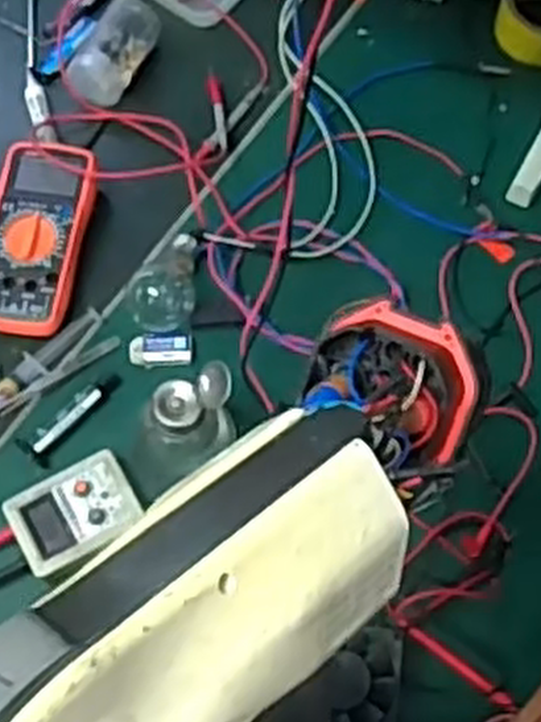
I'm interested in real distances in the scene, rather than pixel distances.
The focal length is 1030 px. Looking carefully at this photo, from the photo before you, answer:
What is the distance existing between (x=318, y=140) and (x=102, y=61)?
0.222 m

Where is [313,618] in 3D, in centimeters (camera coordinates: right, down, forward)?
(1.3, 7.9, 31.4)

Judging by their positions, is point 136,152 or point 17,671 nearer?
point 17,671

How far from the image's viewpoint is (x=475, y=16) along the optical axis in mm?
1052

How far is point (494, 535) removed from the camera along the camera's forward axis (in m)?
0.809

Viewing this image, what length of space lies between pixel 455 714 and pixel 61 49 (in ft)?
2.270

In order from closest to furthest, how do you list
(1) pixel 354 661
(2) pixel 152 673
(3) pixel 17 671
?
(3) pixel 17 671 < (2) pixel 152 673 < (1) pixel 354 661

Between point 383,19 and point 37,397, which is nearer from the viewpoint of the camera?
point 37,397

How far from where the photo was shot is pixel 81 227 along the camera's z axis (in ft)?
2.908

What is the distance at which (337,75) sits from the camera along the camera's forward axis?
38.43 inches

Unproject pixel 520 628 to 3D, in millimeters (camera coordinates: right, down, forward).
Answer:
(186, 200, 769)

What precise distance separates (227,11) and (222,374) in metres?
0.454

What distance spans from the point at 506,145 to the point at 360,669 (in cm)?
50.9

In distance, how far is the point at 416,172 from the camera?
95.3cm

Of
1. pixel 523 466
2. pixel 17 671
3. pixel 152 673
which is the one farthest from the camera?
pixel 523 466

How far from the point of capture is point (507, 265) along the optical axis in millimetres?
914

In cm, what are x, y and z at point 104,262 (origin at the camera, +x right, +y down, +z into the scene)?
(-14.8, -8.8, 91.0)

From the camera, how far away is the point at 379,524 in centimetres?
33.6

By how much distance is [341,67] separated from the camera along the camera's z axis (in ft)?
3.223

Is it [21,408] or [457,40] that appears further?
[457,40]

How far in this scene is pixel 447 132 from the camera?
0.972 meters

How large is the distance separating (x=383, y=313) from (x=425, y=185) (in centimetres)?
54.0

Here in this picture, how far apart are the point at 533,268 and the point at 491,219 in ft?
0.204
